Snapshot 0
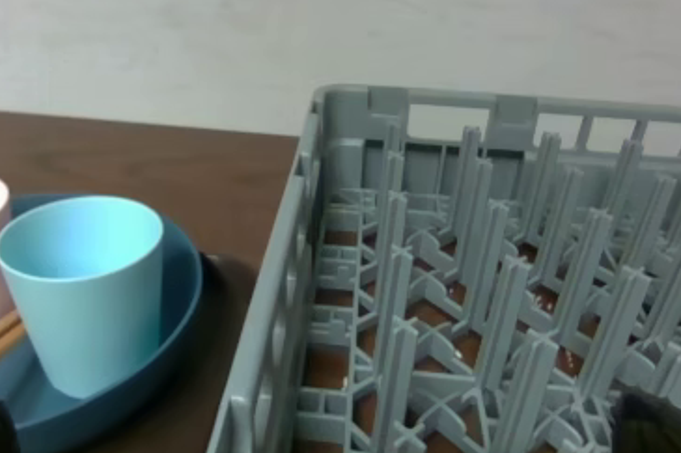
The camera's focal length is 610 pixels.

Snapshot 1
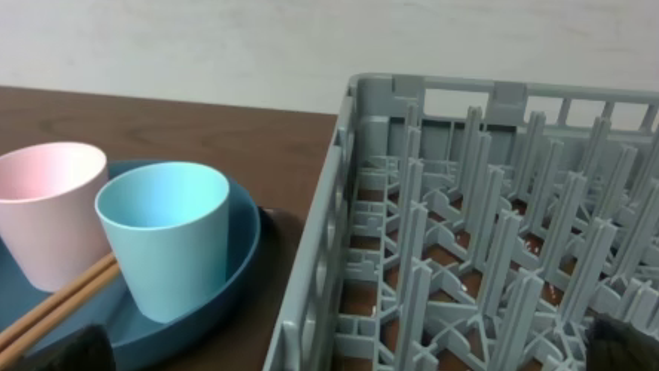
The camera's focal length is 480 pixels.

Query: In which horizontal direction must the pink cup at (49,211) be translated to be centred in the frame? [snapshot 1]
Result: right
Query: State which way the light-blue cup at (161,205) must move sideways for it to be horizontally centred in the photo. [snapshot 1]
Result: right
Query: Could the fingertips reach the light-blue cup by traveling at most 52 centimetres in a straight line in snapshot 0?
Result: yes
